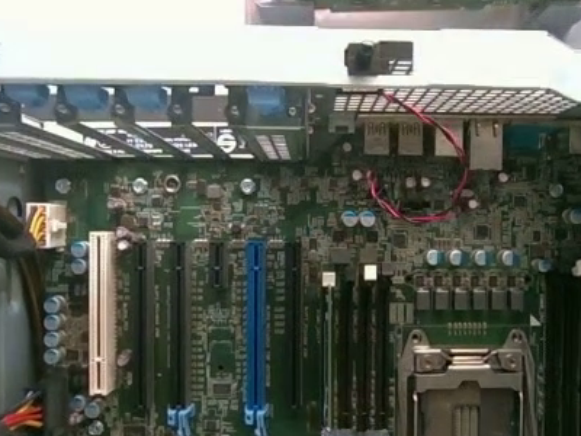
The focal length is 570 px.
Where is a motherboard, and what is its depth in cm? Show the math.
Pixel: (257, 330)
Endpoints: (50, 357), (545, 316)
Size in pixels = sqrt((545 - 50)**2 + (357 - 316)**2) = 497 px
Real size ~ 27.4 cm
Distance from the camera = focal length * real size / size in pixels = 570 * 27.4 / 497 = 31.4 cm
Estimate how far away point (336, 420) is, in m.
0.316
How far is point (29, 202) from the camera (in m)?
0.309
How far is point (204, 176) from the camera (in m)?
0.317
